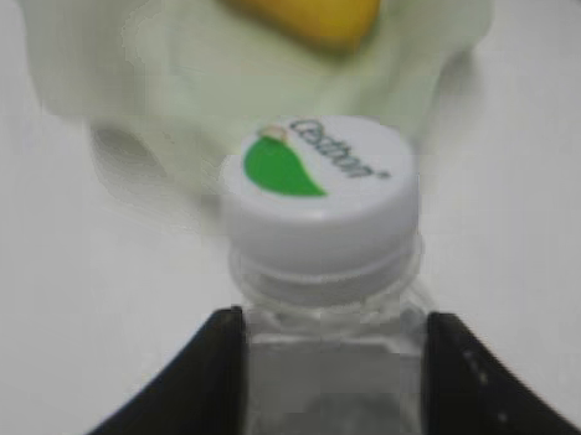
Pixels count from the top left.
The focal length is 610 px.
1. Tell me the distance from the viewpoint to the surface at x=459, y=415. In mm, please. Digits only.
92
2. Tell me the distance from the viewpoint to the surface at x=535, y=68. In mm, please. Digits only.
332
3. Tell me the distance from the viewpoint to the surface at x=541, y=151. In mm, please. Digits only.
306
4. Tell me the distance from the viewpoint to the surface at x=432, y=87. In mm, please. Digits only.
272
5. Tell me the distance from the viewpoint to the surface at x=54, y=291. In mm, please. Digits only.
279
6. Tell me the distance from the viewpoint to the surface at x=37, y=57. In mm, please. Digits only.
279
